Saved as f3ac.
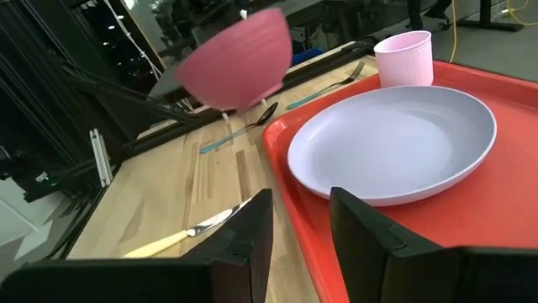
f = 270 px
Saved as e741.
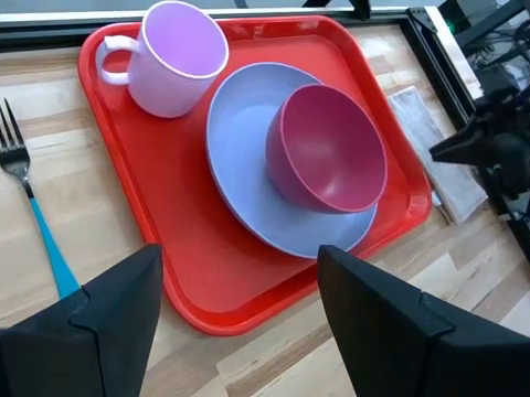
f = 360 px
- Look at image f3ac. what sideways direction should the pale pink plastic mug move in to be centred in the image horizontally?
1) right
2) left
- 2
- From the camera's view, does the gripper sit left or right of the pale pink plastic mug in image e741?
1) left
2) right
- 2
